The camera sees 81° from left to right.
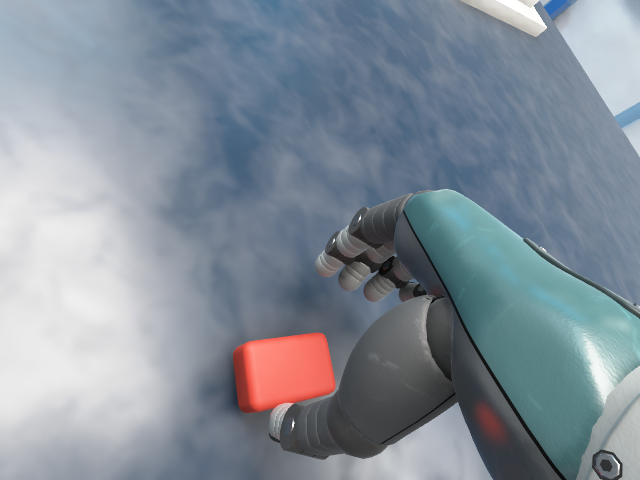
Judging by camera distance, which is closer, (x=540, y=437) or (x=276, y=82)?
(x=540, y=437)

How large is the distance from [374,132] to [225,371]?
26.3cm

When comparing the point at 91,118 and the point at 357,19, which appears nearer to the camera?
the point at 91,118

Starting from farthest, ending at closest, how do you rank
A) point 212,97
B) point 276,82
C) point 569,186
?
point 569,186 → point 276,82 → point 212,97

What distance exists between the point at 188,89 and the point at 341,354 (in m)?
0.208

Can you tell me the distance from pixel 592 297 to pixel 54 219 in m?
0.214

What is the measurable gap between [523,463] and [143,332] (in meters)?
0.169

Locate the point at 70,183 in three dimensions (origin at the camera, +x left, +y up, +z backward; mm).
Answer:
(129, 29, -192)

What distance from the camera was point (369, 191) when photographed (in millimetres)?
323

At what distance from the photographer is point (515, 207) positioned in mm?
470

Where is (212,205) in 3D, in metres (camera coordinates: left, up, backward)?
(0.067, 0.022, -0.232)

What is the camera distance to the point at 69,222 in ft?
0.604

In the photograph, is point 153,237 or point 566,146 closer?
point 153,237

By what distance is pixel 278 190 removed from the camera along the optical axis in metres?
0.267

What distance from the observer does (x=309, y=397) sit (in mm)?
195

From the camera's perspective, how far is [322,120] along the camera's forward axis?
0.326 m

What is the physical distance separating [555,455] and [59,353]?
0.599 feet

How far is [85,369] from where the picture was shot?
0.164 m

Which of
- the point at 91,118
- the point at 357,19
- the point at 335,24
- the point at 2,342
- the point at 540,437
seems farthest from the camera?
the point at 357,19

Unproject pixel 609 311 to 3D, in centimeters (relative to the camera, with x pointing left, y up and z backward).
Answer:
(-5.6, -1.4, -7.1)

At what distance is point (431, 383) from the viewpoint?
93mm

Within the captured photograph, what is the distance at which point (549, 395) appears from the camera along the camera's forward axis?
0.213 feet

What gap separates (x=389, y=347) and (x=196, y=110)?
0.221 meters
